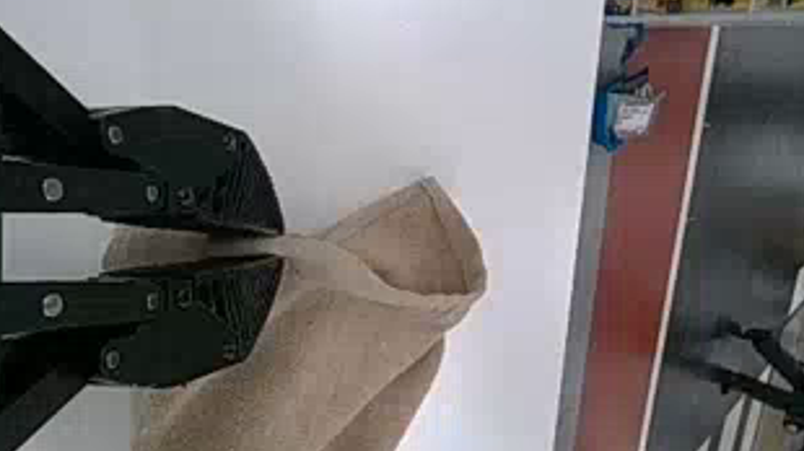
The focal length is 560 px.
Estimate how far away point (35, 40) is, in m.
0.211
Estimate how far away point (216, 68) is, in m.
0.262
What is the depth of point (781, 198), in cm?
447.5
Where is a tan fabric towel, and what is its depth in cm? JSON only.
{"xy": [263, 444], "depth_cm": 28.1}
